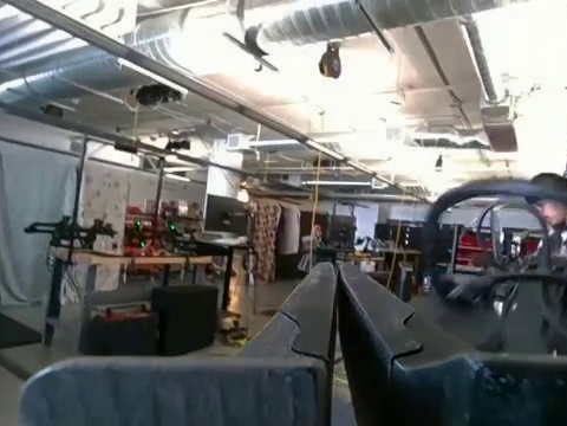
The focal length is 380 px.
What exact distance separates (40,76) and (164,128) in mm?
1754

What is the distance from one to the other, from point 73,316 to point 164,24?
2662mm

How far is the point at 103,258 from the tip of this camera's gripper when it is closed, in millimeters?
3549

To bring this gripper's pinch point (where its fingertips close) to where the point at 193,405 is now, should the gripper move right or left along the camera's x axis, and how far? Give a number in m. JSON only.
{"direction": "left", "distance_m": 0.024}

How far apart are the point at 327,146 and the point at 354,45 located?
7.370 feet

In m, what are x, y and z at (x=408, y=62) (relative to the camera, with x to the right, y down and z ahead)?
(1.193, -1.440, 3.598)

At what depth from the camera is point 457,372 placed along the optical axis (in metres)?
0.040

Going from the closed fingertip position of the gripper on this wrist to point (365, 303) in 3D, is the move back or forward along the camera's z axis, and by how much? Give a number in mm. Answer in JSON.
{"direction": "back", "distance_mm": 31}

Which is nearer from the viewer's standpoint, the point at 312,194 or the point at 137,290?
the point at 137,290

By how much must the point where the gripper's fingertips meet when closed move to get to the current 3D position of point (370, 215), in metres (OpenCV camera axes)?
(1.258, 0.024, 5.439)

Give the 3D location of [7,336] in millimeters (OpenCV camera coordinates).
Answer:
(-2421, 1087, 3453)

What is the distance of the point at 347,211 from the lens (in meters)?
5.634

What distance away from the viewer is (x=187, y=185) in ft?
18.190

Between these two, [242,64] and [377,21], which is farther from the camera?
[242,64]

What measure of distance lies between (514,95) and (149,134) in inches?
185.86

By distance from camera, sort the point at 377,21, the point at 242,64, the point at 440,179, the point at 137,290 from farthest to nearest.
the point at 440,179 → the point at 137,290 → the point at 242,64 → the point at 377,21

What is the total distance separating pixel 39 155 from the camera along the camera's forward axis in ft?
14.495

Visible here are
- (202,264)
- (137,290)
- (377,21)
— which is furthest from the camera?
(202,264)

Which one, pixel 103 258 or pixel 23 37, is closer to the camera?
pixel 103 258

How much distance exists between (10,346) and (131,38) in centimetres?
275.1

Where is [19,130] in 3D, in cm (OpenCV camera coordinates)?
(-334.0, -104.0, 499.4)

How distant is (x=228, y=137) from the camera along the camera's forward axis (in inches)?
228.44

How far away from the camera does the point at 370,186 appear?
5.617m

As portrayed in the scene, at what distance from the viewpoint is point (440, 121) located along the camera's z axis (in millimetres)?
4799

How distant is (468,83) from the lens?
3.813 metres

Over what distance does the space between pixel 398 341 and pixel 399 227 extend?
5.619 m

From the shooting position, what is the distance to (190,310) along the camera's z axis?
11.978 feet
